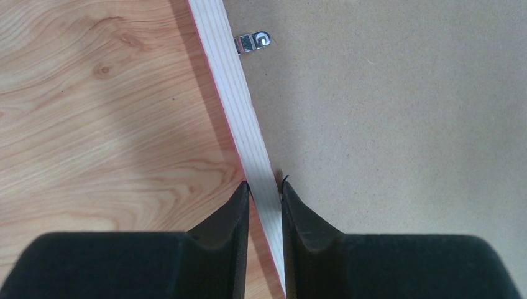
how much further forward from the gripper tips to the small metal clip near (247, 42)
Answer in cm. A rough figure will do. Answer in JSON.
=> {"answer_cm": 4}
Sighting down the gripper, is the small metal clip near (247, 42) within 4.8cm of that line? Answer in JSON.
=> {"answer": false}
